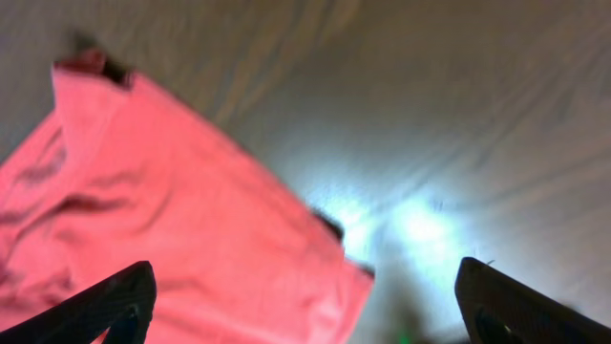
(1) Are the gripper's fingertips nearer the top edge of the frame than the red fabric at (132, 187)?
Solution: no
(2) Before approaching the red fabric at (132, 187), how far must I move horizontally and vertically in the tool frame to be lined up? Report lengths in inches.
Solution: left by 7.5 inches / down by 3.5 inches
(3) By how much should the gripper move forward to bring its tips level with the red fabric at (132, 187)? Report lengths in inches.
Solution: 9.1 inches
